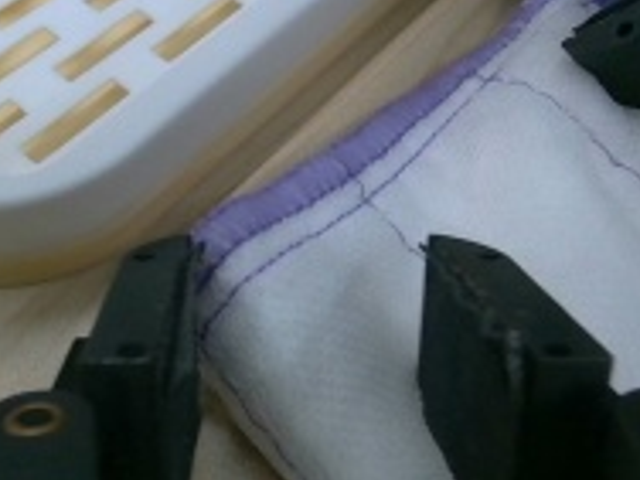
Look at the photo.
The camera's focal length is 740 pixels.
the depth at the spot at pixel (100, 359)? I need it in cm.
6.7 cm
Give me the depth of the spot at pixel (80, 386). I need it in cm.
6.7 cm
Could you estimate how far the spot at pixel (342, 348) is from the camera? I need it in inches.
3.8 in
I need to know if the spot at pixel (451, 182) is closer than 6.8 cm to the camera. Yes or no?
no
